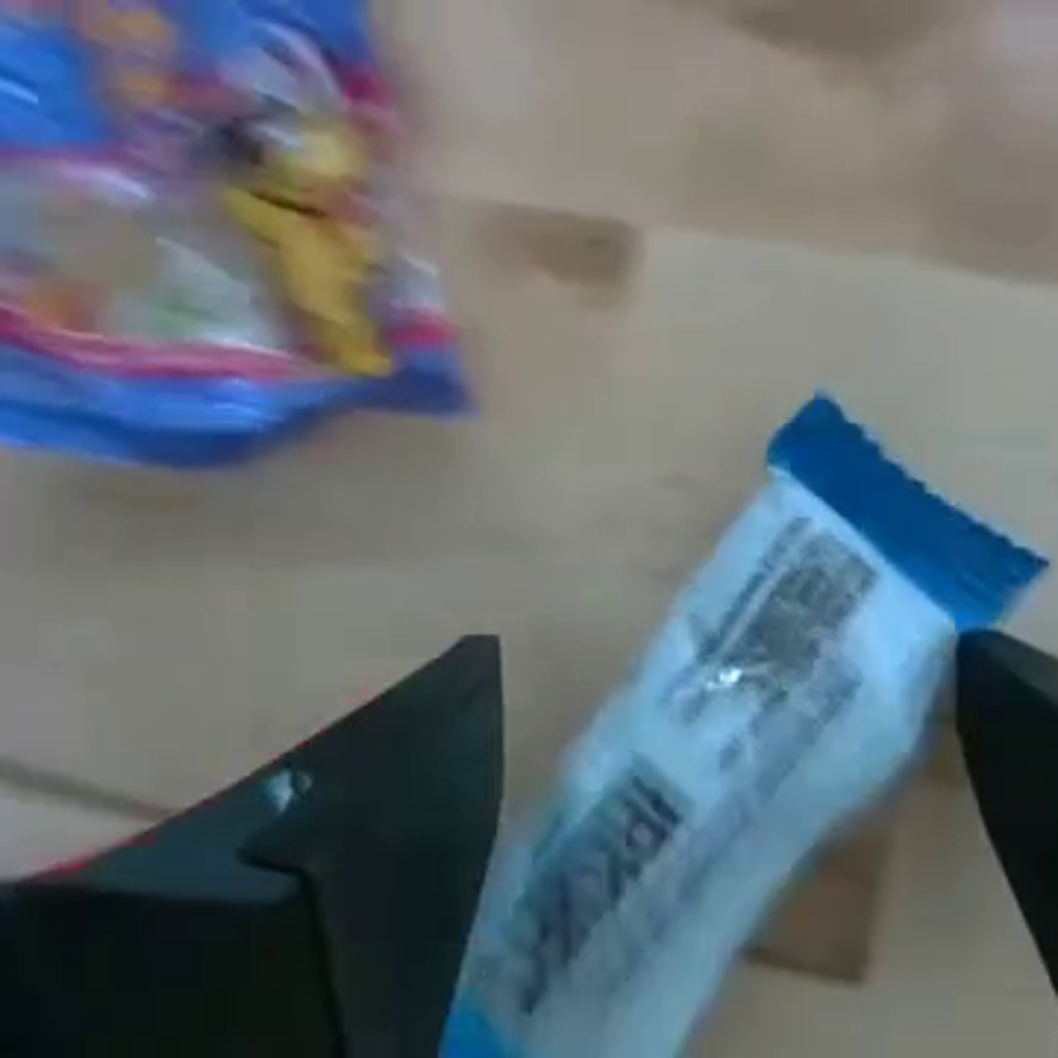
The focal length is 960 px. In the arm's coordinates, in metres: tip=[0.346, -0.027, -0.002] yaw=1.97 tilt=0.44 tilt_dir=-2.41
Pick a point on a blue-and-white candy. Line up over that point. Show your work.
Blue-and-white candy: pixel (747, 706)
Going straight down, the gripper lands at: (762, 682)
Error right in the image ≈ -0.002 m
Error up in the image ≈ -0.002 m
Image right, in the arm's axes = (cos(yaw), sin(yaw)) = (cos(1.97), sin(1.97)) = (-0.389, 0.921)
Image up, in the arm's axes = (-sin(yaw), cos(yaw)) = (-0.921, -0.389)
Move = error right × image right + error up × image up = -0.002 × (-0.389, 0.921) + (-0.002) × (-0.921, -0.389) = (0.003, -0.001) m
Target = tip + move = (0.346, -0.027) + (0.003, -0.001) = (0.349, -0.028) m
Distance to move = √(0.003² + (-0.001)²) = 0.003 m
Already lined up (within 0.02 m)? 0.003 < 0.02, so yes
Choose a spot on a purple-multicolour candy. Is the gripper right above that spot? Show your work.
Purple-multicolour candy: pixel (116, 204)
Going straight down, the gripper lands at: (762, 682)
Error right in the image ≈ -0.083 m
Error up in the image ≈ 0.059 m
Image right, in the arm's axes = (cos(yaw), sin(yaw)) = (cos(1.97), sin(1.97)) = (-0.389, 0.921)
Image up, in the arm's axes = (-sin(yaw), cos(yaw)) = (-0.921, -0.389)
Move = error right × image right + error up × image up = -0.083 × (-0.389, 0.921) + 0.059 × (-0.921, -0.389) = (-0.022, -0.099) m
Target = tip + move = (0.346, -0.027) + (-0.022, -0.099) = (0.324, -0.126) m
Distance to move = √((-0.022)² + (-0.099)²) = 0.101 m
Lined up (within 0.02 m)? 0.101 ≥ 0.02, so no
